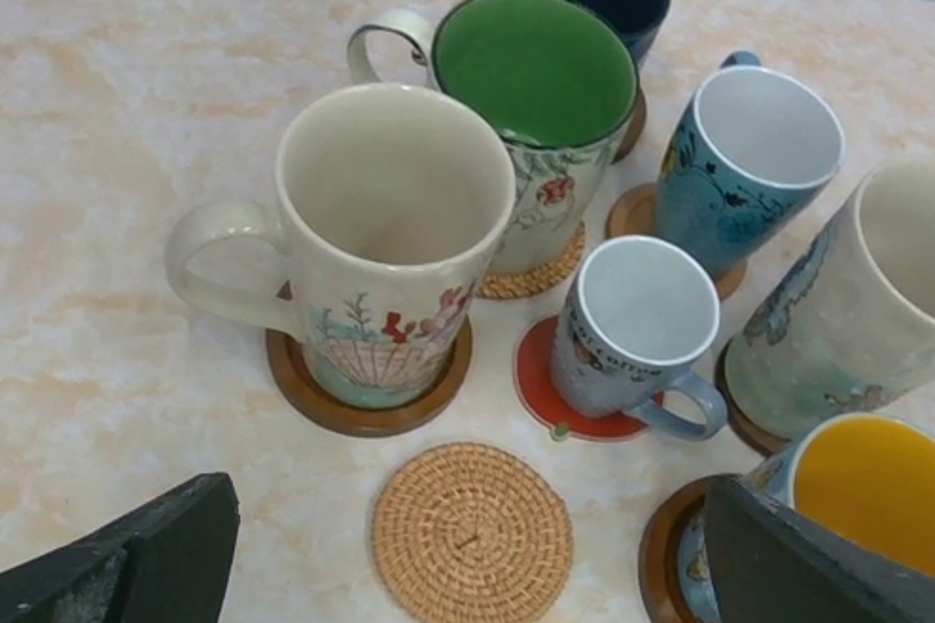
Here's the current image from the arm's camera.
Operator: Which side of the image, left or right, is farther from the yellow-lined cup?
(A) left
(B) right
Robot: A
Operator: Within the frame, could more equal-width items be lined up side by side to the right of the yellow-lined cup than to its left?
(A) no
(B) yes
Robot: A
